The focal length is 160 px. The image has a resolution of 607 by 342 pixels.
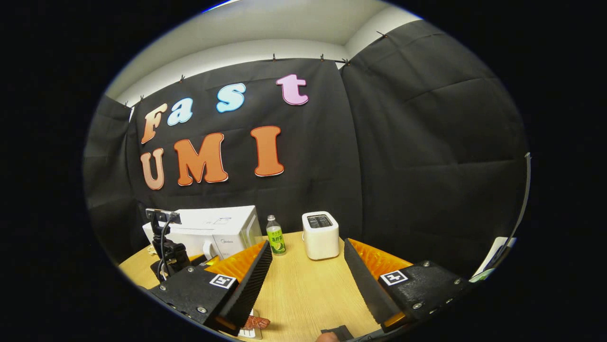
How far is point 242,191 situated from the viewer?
84.9 centimetres

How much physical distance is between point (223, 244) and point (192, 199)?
0.69m

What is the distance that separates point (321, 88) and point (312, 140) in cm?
47.3

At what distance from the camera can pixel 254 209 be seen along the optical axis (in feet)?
1.95

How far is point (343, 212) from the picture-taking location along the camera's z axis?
3.041ft

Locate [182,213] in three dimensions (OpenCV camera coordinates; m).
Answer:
(-0.553, 0.197, 0.507)

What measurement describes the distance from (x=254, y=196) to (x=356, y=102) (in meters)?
0.99

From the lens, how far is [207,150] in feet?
2.58

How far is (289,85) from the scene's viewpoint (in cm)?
86.9

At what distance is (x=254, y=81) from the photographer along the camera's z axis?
81.7 centimetres

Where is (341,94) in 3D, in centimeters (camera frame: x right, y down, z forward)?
(26.0, -64.1, 91.7)

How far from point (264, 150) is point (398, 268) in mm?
857

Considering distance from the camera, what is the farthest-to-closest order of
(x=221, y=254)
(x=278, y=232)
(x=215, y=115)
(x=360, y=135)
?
(x=360, y=135)
(x=215, y=115)
(x=278, y=232)
(x=221, y=254)

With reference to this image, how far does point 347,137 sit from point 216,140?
0.83 m

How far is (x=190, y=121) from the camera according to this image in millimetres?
742

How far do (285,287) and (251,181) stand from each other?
0.67 meters

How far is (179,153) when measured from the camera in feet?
2.40

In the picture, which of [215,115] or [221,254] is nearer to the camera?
[221,254]

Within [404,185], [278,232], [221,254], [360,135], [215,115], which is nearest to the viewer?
[221,254]

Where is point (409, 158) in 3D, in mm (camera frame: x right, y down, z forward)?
(527, -90, 625)

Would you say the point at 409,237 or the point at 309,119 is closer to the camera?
the point at 409,237

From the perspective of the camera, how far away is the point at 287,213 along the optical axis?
2.876 feet
